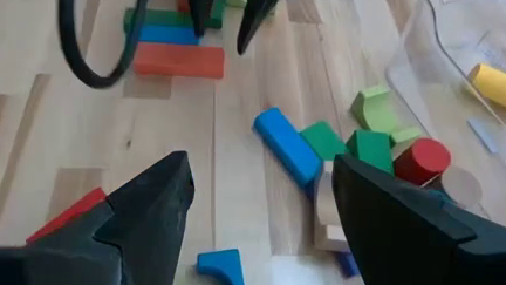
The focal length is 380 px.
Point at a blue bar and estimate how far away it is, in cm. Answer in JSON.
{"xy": [287, 144], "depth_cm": 33.7}
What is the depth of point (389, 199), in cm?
7.6
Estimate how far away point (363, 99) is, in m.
0.358
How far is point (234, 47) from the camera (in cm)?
41.7
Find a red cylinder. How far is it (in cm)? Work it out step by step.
Position in the image: (418, 162)
Edges: (407, 147), (436, 177)
Size in the image = √((436 − 407)² + (177 − 147)²) = 42 px
Physical size ≈ 3.0 cm
Depth = focal length × physical size / size in the image = 380 × 3.0 / 42 = 27.1 cm
